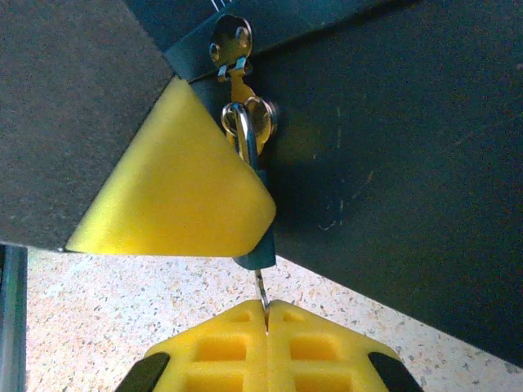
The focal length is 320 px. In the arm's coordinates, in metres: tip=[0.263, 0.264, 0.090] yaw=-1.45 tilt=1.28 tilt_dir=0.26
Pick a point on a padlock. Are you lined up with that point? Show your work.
Padlock: pixel (261, 256)
Where the gripper would land if lowered straight down: (267, 318)
Gap right in the picture ≈ 0.010 m
Gap up in the picture ≈ 0.004 m
Picture right, in the arm's axes = (cos(yaw), sin(yaw)) = (cos(-1.45), sin(-1.45)) = (0.121, -0.993)
Picture up, in the arm's axes = (-sin(yaw), cos(yaw)) = (0.993, 0.121)
Move = gap right × picture right + gap up × picture up = 0.010 × (0.121, -0.993) + 0.004 × (0.993, 0.121) = (0.005, -0.009) m
New position = tip + move = (0.263, 0.264) + (0.005, -0.009) = (0.268, 0.255) m
Distance to move = √(0.005² + (-0.009)²) = 0.010 m
Lined up (within 0.02 m)? 0.010 < 0.02, so yes
